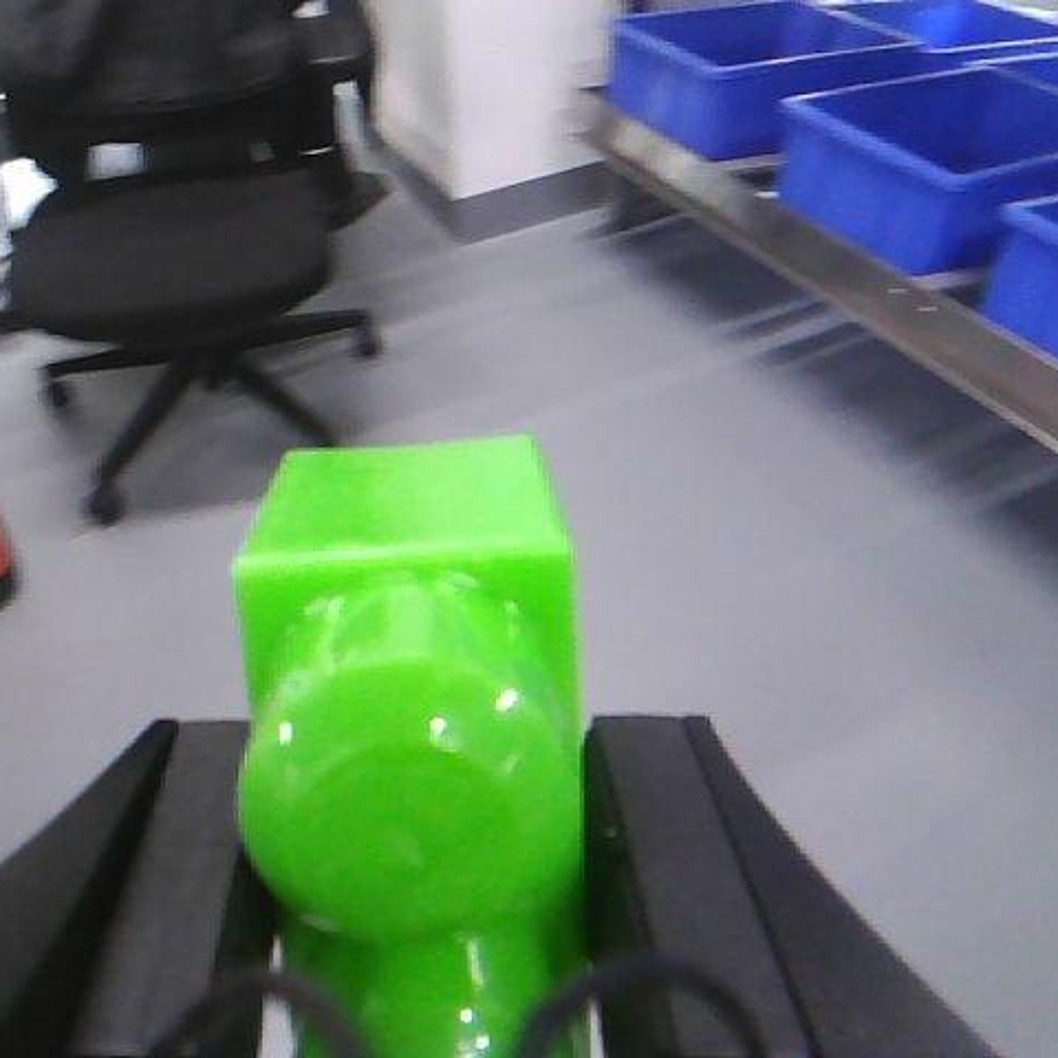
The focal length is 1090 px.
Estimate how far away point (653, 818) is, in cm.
9.5
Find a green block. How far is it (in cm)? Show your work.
Pixel: (406, 587)
Opposite edges: (246, 752), (583, 745)
Size in pixels = sqrt((583 - 246)^2 + (752 - 745)^2) = 337 px
Real size: about 3.1 cm
Distance from the camera = focal length * real size / size in pixels = 1090 * 3.1 / 337 = 10.0 cm
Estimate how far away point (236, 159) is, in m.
1.942
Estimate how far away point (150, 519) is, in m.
1.815
